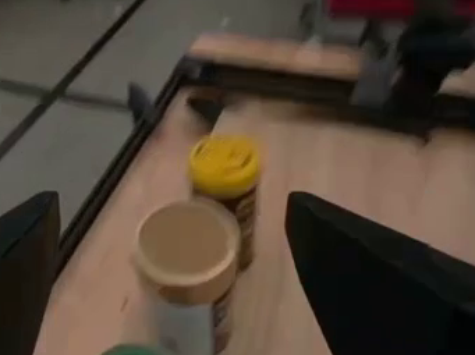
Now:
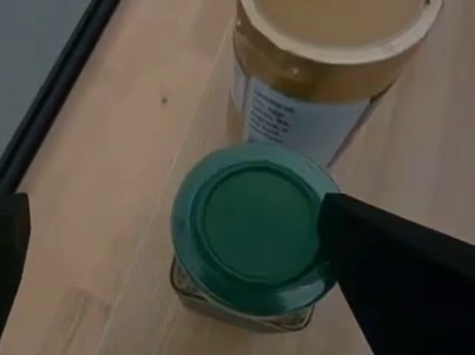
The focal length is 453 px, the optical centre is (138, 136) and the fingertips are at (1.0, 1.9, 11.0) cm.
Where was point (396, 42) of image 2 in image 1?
[210, 272]
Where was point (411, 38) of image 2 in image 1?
[218, 270]
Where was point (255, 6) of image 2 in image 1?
[142, 251]
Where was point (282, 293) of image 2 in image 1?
out of view
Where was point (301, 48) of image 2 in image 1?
[164, 275]
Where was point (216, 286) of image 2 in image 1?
out of view
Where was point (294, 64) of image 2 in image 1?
[162, 284]
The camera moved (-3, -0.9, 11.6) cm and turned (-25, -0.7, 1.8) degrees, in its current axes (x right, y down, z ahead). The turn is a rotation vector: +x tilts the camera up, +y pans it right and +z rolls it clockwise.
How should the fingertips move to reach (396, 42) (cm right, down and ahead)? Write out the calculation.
In image 1: (210, 272)
Lens distortion: small
Corrected for the turn = (210, 272) rotated by (25, 0.7, -1.8) degrees = (214, 68)
Parallax in x = 214 - 396 = -182 px
Pixels from centre = 214 - 138 = 76 px
Depth = (focal length * move right - pixels from centre * move ahead) / parallax = (453 * (-3) - 76 * 11.6) / (-182) = (-1359 - 881.6) / (-182) = -2240.6 / (-182) = 12.3 cm
Right of the camera = (x - centre x) * depth / focal length = (396 - 138) * 12.3 / 453 = 7.0 cm
Down from the camera = (y - centre y) * depth / focal length = (42 - 136) * 12.3 / 453 = -2.6 cm
Offset = (right, down, depth) - fingertips = (7.0, -2.6, 12.3) - (1.0, 1.9, 11.0) = (6.0, -4.5, 1.3) cm
Between the fingers? no
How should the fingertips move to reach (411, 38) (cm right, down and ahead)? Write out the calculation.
In image 1: (218, 270)
Lens distortion: small
Corrected for the turn = (218, 270) rotated by (25, 0.7, -1.8) degrees = (222, 66)
Parallax in x = 222 - 411 = -189 px
Pixels from centre = 222 - 138 = 84 px
Depth = (focal length * move right - pixels from centre * move ahead) / parallax = (453 * (-3) - 84 * 11.6) / (-189) = (-1359 - 974.4) / (-189) = -2333.4 / (-189) = 12.3 cm
Right of the camera = (x - centre x) * depth / focal length = (411 - 138) * 12.3 / 453 = 7.4 cm
Down from the camera = (y - centre y) * depth / focal length = (38 - 136) * 12.3 / 453 = -2.7 cm
Offset = (right, down, depth) - fingertips = (7.4, -2.7, 12.3) - (1.0, 1.9, 11.0) = (6.4, -4.6, 1.3) cm
Between the fingers? no
